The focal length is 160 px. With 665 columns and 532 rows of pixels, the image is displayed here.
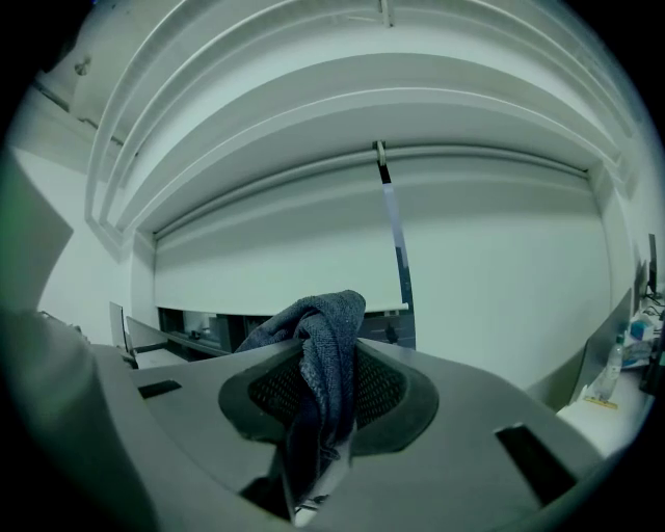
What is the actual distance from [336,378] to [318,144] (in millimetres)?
683

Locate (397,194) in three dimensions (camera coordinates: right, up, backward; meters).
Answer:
(0.242, 0.253, -0.526)

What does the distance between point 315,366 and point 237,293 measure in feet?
2.301

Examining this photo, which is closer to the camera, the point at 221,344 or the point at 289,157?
the point at 289,157

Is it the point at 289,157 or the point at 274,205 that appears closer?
the point at 289,157

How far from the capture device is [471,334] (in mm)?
408

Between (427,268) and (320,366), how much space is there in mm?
514

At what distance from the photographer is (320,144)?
518mm

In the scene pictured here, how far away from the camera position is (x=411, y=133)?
1.500 ft

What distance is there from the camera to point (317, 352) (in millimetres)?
85

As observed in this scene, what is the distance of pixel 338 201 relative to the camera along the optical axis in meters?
0.579

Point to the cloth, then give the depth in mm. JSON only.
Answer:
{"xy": [322, 312], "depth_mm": 98}

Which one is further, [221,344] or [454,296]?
[221,344]

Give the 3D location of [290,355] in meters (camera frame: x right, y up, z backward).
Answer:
(-0.023, -0.051, -0.079)

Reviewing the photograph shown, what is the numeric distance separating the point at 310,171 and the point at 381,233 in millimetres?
389

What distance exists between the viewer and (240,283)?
642 millimetres

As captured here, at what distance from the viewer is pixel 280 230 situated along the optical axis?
2.047 feet

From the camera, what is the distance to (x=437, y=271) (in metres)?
0.466
